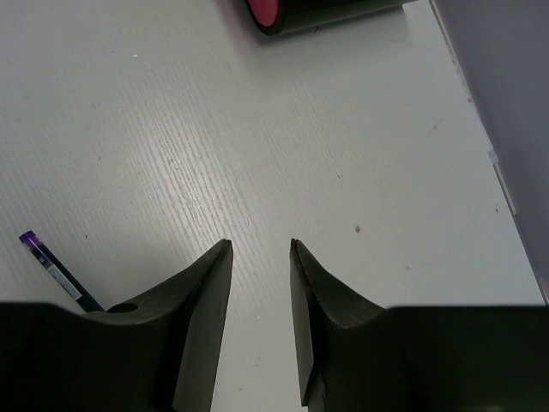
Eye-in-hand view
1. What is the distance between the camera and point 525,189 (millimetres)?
417 mm.
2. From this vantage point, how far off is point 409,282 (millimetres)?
352 mm.
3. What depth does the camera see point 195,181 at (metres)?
0.281 m.
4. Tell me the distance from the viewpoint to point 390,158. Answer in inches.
14.1 in.
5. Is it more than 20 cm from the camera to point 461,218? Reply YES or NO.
YES.
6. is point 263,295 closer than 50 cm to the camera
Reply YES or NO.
YES.
